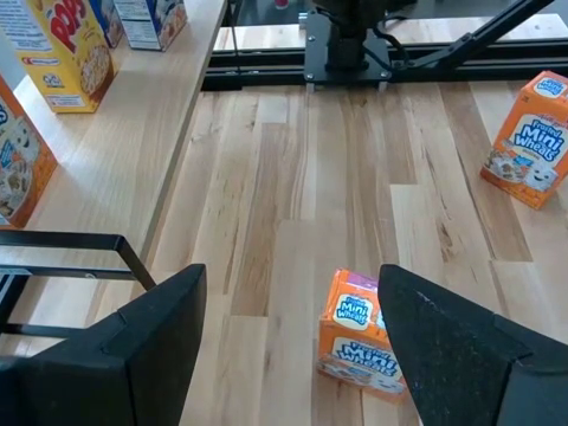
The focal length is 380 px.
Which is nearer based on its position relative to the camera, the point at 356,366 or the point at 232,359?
the point at 356,366

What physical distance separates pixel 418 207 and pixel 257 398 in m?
0.27

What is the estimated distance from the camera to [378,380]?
0.969 feet

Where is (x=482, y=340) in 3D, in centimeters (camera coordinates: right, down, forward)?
(3.3, 2.2, 6.6)

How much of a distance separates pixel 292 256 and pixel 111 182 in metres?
0.20

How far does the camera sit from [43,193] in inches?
11.47

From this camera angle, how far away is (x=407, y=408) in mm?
323

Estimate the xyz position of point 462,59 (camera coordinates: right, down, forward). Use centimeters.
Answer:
(25.3, -21.9, 56.0)

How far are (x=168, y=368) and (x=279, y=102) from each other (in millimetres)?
541

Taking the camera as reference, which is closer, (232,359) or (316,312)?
(232,359)

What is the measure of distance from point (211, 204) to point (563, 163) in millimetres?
373

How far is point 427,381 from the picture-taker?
0.08 meters

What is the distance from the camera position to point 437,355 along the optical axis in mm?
79

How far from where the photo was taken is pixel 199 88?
0.37m

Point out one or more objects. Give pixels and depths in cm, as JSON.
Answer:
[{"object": "orange box", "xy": [361, 335], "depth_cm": 24.4}]

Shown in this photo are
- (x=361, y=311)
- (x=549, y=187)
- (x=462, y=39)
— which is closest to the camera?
(x=361, y=311)

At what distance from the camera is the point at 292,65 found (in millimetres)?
614

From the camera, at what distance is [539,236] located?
16.44 inches
